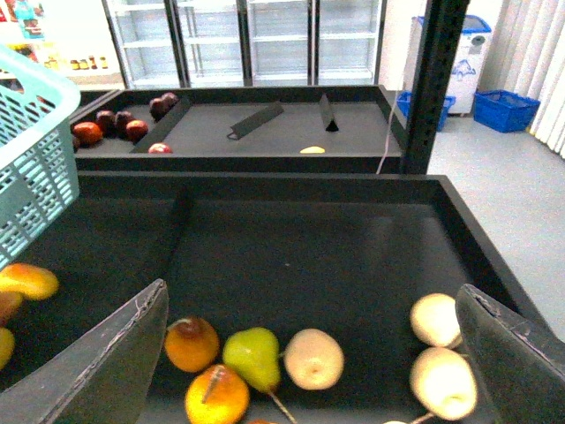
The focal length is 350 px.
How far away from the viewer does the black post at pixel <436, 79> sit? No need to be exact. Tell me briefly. About 72 centimeters.
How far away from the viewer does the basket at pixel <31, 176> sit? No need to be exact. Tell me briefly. About 38 centimeters.
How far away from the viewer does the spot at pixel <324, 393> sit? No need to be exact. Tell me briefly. About 47 centimeters.
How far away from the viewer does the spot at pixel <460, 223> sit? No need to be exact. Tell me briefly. About 72 centimeters.
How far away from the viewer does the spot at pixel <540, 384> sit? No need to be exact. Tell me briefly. About 7 centimeters.
